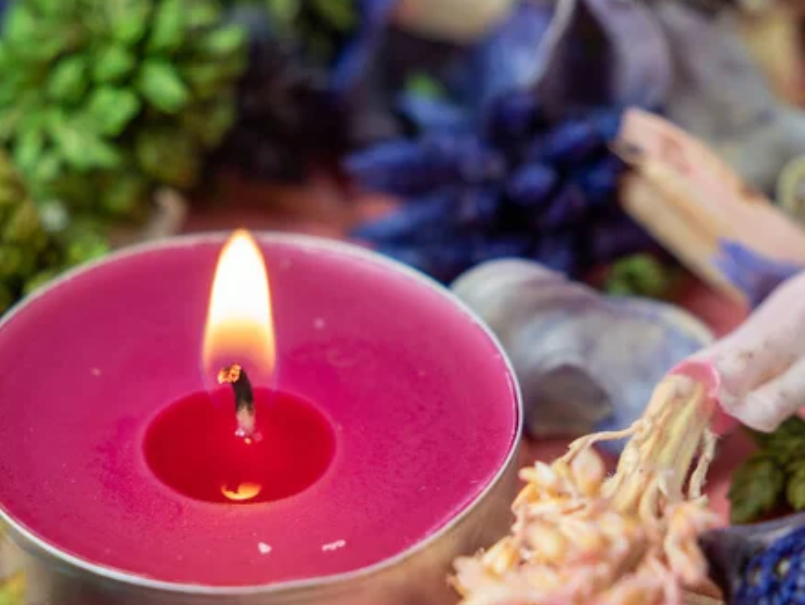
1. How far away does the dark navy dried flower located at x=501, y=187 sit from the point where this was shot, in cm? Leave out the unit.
16.2
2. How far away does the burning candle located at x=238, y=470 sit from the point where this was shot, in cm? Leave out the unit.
13.3
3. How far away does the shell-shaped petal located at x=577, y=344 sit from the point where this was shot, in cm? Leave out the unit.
14.8
